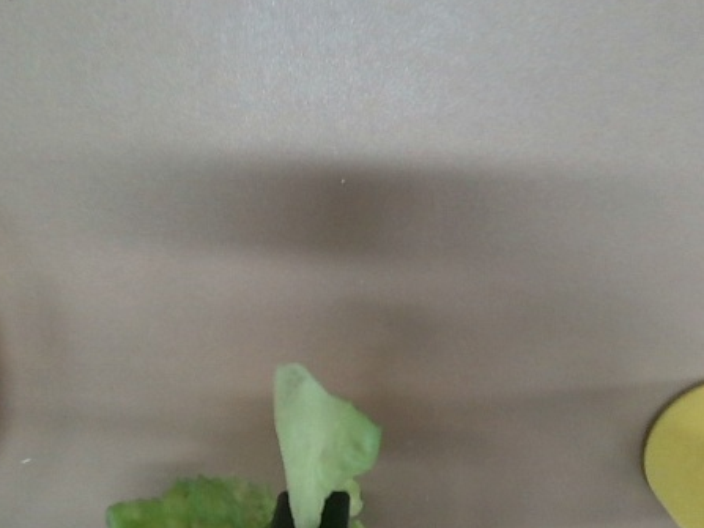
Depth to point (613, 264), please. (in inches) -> 8.7 in
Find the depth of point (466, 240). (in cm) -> 22.1 cm
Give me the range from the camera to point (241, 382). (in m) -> 0.235 m
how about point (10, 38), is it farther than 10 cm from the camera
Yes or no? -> yes
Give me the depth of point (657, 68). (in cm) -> 20.7 cm
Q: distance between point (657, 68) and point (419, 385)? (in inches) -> 5.5 in
